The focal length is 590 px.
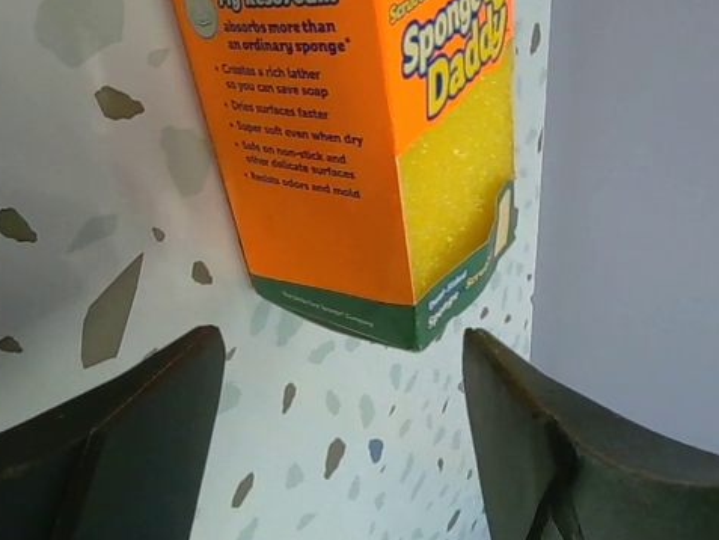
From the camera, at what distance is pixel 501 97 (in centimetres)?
17.5

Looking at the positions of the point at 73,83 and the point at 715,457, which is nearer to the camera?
the point at 715,457

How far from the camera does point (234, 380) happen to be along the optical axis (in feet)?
0.683

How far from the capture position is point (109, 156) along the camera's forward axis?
15.0 centimetres

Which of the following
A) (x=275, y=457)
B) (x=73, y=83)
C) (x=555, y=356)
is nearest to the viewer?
(x=73, y=83)

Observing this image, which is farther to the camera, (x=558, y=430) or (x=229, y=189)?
(x=229, y=189)

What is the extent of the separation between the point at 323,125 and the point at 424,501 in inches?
11.83

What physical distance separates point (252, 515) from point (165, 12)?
18.4 centimetres

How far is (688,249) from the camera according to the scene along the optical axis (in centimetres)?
39.5

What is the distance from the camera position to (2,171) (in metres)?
0.131

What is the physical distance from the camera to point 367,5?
0.392ft

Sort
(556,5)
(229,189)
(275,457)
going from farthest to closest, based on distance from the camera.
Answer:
(556,5)
(275,457)
(229,189)

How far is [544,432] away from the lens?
84 mm

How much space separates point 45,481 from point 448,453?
351 mm

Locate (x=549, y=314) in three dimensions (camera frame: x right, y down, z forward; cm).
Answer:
(15.7, 3.6, 48.2)

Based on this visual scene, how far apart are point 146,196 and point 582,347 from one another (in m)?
0.406

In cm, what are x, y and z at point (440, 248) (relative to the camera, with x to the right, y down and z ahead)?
(2.3, -0.6, 16.4)

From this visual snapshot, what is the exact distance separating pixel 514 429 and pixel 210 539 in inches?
6.28

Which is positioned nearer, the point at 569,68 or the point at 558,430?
the point at 558,430

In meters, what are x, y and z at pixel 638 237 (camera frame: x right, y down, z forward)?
(0.199, -0.023, 0.412)

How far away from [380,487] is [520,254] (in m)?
0.193

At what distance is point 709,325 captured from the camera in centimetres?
40.9

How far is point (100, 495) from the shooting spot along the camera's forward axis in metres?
0.082
